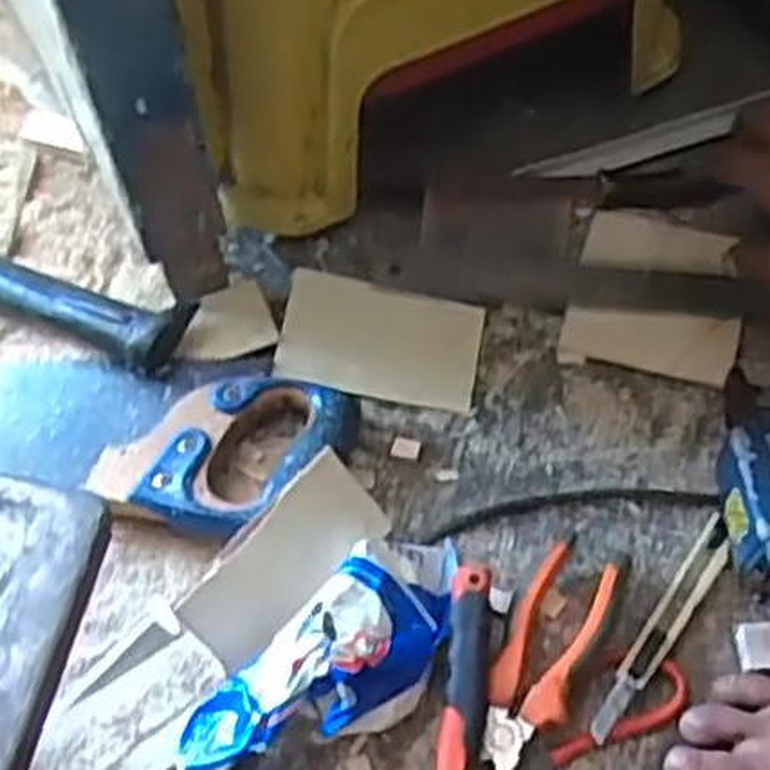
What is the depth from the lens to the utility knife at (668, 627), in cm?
58.3
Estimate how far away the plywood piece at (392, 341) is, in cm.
66.4
